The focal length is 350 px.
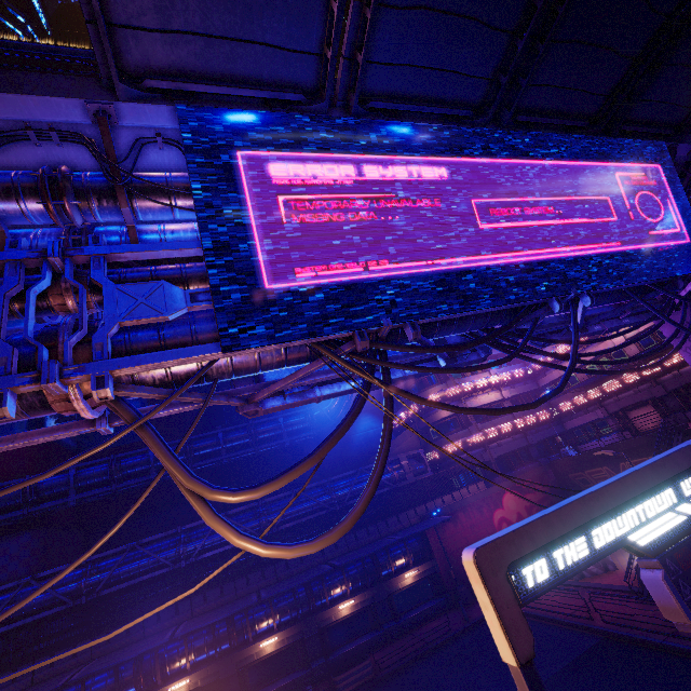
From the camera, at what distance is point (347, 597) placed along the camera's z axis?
23.6m

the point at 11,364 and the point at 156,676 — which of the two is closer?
the point at 11,364

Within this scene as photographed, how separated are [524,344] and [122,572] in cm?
2453

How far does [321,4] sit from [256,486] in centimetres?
809

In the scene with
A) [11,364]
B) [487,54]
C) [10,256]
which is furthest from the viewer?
[487,54]

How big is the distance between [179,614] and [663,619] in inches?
962

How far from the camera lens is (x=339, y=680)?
1812 centimetres

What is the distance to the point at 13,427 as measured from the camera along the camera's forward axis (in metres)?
26.9

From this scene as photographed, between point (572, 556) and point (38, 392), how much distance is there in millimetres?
7452

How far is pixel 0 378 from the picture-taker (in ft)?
14.4

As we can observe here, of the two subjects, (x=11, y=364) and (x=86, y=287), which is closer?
(x=11, y=364)

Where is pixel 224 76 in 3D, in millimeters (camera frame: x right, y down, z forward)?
(-2214, -4910, 6297)

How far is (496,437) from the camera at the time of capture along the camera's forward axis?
3198 cm

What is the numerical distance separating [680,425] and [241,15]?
98.5 feet

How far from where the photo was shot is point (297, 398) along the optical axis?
26.2ft

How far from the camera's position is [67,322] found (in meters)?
5.32

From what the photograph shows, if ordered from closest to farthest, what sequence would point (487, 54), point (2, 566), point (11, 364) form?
point (11, 364), point (487, 54), point (2, 566)

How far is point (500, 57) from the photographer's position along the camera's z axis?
7766mm

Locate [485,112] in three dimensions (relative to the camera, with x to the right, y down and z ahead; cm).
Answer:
(342, -569, 845)

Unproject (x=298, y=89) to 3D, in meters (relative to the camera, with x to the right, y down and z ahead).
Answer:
(-0.93, -5.10, 6.87)

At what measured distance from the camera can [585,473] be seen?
28.4m

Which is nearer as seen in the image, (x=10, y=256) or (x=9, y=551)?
(x=10, y=256)

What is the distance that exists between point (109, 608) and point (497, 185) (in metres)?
29.5
